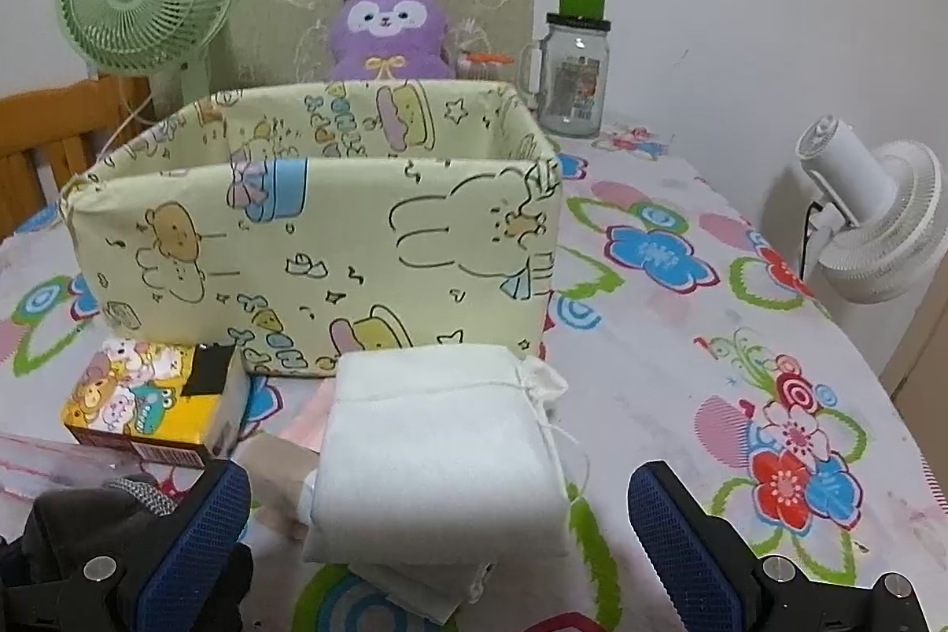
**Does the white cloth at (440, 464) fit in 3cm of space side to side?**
no

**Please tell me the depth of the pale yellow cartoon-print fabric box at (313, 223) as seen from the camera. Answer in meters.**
Looks like 0.152m.

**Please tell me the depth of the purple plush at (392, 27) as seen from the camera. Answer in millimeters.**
Roughly 457mm.

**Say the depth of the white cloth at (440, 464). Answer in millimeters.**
It's 126mm away.

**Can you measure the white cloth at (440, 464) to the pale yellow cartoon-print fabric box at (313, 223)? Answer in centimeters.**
Roughly 8.6cm.

